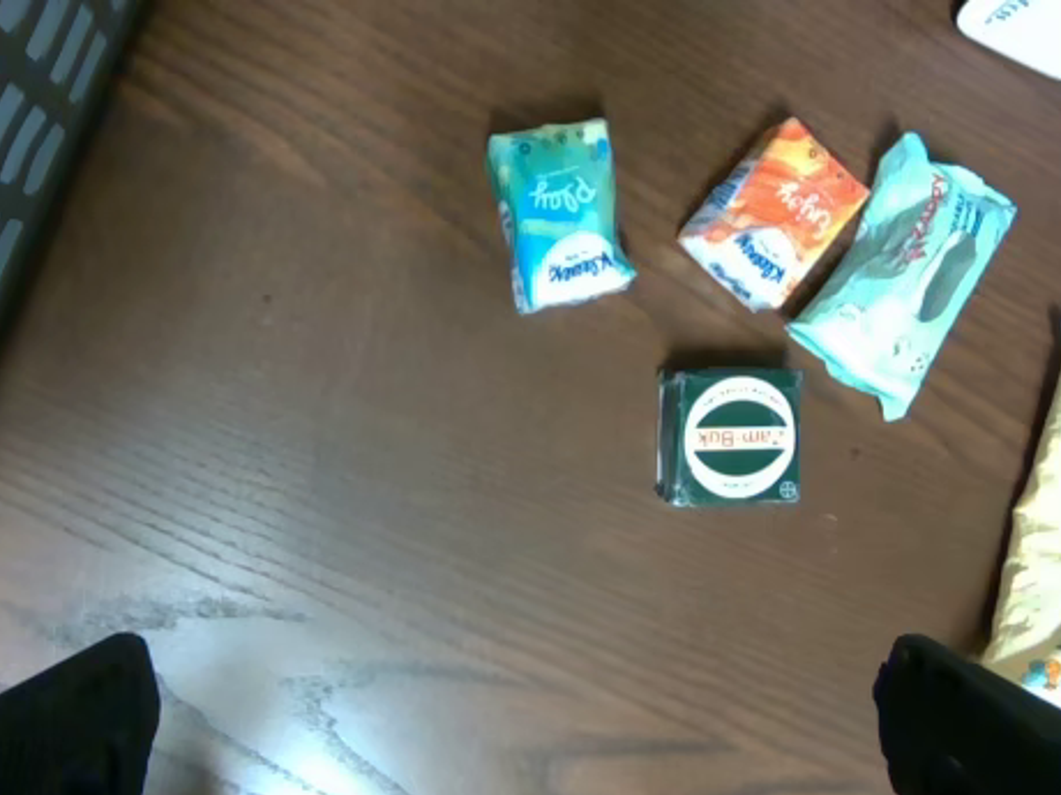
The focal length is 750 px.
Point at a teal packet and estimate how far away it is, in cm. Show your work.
Location: (877, 321)
Opposite edges: (840, 381), (959, 168)
Size in the image = √((959 − 840)² + (381 − 168)²) = 244 px
Actual size ≈ 11.1 cm
Depth = focal length × actual size ÷ size in the image = 750 × 11.1 ÷ 244 = 34.1 cm
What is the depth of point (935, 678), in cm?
8.1
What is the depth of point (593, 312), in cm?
35.2
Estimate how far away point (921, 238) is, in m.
0.33
